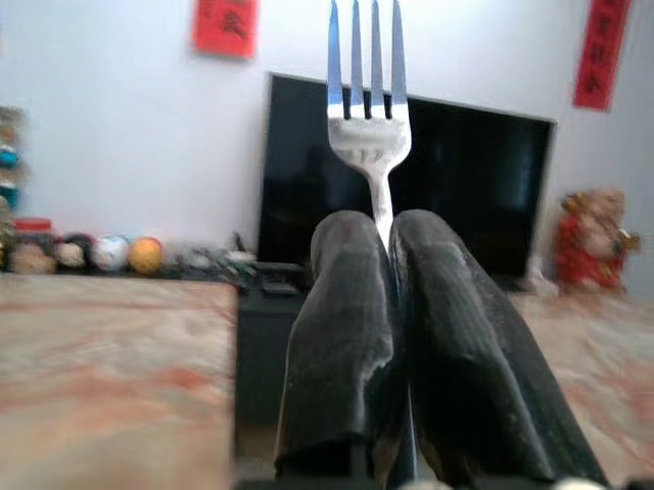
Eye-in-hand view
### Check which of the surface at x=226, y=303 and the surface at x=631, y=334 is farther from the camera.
the surface at x=631, y=334

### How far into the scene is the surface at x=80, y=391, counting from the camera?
39.8cm

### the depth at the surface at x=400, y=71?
13.2cm

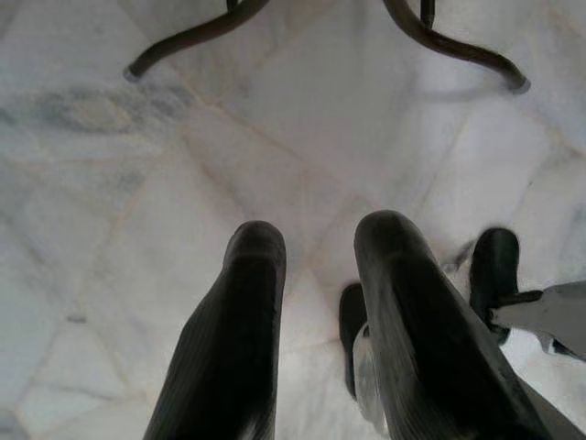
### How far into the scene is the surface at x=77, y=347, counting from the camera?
65.0cm

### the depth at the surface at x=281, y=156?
62.0cm

